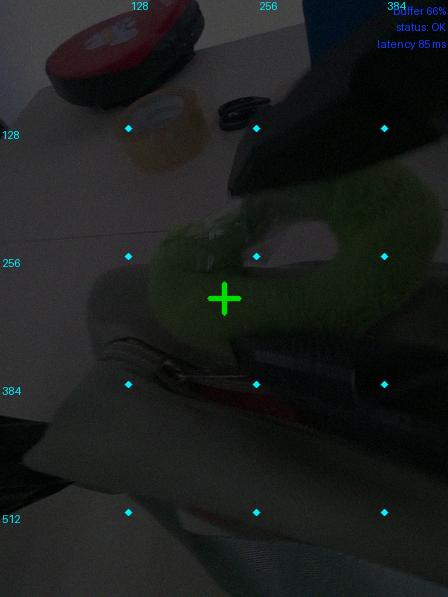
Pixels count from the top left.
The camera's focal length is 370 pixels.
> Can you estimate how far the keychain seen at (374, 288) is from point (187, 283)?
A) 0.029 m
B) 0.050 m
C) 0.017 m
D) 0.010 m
B)
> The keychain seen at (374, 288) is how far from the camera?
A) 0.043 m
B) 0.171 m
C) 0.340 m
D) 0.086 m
D)
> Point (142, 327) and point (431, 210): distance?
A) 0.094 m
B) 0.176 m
A)
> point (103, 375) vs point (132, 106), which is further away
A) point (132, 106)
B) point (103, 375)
A)
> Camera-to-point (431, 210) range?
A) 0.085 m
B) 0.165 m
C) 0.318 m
A)
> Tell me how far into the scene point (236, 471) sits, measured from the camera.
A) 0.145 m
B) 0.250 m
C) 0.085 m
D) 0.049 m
C)
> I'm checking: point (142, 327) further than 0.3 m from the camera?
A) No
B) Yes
A)
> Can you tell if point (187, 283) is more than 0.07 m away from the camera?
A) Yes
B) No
A)
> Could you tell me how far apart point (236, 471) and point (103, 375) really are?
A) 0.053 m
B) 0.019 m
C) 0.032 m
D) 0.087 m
A)
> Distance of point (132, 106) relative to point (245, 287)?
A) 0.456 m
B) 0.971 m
A)
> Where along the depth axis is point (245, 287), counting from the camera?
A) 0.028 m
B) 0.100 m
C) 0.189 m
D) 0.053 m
B)
